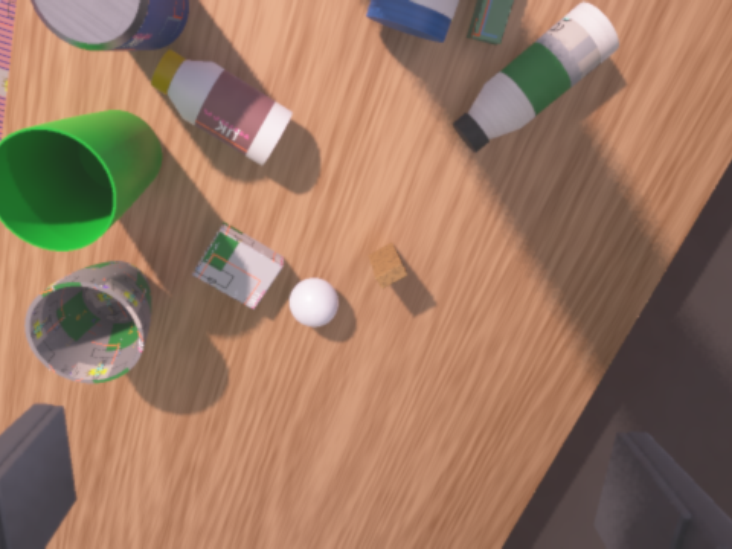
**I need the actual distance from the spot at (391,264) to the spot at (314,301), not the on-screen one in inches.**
3

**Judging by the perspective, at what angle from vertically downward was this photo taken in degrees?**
23

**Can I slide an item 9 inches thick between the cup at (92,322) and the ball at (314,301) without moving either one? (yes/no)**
No

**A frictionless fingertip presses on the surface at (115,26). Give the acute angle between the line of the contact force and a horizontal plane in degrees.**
89

